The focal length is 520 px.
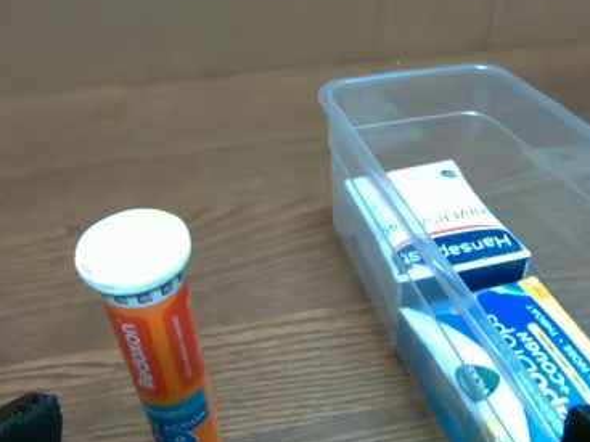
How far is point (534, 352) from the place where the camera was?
0.238 meters

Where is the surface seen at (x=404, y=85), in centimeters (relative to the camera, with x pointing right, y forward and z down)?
(7.2, 34.3, -8.8)

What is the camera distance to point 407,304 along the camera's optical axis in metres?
0.256

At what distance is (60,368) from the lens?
0.286m

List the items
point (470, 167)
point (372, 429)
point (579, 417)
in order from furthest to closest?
point (470, 167)
point (372, 429)
point (579, 417)

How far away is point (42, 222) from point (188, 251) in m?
0.278

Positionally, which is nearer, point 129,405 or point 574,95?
point 129,405

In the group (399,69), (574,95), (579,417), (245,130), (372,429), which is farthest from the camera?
(399,69)

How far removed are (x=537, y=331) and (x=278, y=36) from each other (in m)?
0.453

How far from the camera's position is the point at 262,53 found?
1.974 ft

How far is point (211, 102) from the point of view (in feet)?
1.775

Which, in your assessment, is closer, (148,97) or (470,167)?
(470,167)

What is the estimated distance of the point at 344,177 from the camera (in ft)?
1.020

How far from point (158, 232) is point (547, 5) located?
636mm

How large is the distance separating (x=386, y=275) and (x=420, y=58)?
0.424 metres

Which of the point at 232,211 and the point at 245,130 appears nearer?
the point at 232,211

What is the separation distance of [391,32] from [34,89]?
0.404 m

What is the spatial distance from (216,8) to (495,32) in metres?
0.336

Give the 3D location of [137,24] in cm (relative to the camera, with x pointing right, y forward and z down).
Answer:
(-16.5, 55.9, -20.6)

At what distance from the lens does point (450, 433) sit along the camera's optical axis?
0.244 m

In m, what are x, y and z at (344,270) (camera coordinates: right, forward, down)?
(0.033, 0.342, 0.033)

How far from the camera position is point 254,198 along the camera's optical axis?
0.406 meters

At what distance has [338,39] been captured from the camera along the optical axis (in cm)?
60.8
